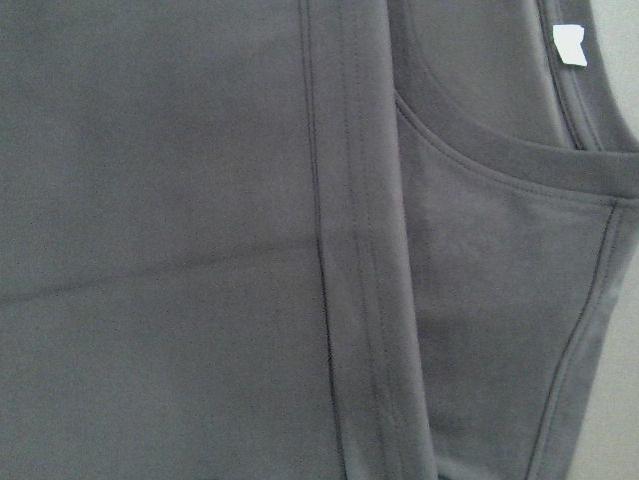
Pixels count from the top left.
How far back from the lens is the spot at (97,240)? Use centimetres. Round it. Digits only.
20
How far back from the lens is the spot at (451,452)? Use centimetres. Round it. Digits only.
18
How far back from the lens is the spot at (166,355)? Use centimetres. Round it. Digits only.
19
